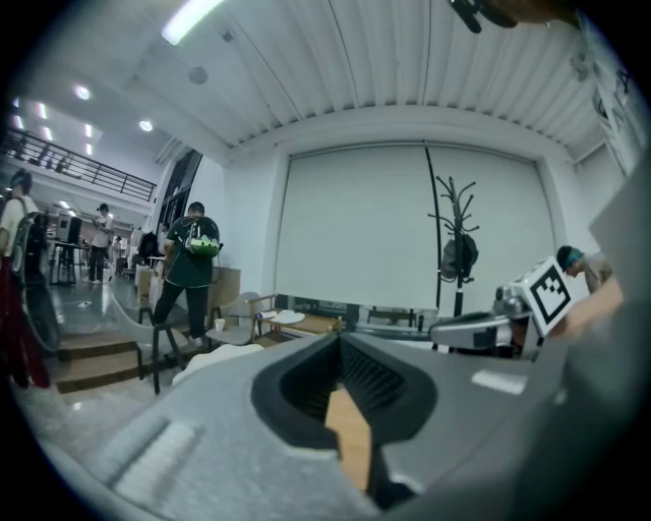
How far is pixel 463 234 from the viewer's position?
80.1 cm

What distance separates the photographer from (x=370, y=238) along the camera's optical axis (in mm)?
1480

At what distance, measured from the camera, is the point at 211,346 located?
1145 millimetres

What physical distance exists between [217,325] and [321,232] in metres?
1.369

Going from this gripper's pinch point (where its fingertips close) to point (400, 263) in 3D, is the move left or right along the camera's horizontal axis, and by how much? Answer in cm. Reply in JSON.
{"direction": "right", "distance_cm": 62.3}

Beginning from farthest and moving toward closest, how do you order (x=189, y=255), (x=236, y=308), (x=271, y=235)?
(x=271, y=235) → (x=236, y=308) → (x=189, y=255)

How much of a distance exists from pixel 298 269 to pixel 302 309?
849 millimetres

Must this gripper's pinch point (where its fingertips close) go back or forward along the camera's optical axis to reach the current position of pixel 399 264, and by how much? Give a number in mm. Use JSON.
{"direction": "forward", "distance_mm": 1266}

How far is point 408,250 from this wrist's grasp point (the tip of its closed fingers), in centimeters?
144.2

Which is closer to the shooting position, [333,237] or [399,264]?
[399,264]

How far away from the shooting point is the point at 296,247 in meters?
1.701

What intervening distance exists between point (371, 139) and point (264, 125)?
4.721 feet

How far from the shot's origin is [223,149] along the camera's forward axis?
1855 mm

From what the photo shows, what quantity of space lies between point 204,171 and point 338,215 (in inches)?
114.90

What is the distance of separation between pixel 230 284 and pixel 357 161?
6.955 ft

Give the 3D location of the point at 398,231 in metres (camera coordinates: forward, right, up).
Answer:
(1.412, 0.630, 0.246)

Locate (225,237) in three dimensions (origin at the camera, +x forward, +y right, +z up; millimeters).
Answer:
(1810, -1443, 260)

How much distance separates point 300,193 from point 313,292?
1177 mm

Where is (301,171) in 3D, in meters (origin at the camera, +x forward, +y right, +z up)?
(1.819, -0.405, 1.107)

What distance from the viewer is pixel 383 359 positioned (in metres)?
0.067

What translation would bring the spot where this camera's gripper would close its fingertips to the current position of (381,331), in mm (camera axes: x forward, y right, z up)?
(1412, 519, -748)

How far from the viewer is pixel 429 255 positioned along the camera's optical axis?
1.301 m

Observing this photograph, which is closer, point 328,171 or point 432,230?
point 432,230

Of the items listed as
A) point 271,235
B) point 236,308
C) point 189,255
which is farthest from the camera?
point 271,235

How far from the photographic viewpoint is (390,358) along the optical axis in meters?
0.067

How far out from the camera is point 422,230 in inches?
52.89

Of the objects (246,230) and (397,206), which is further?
(246,230)
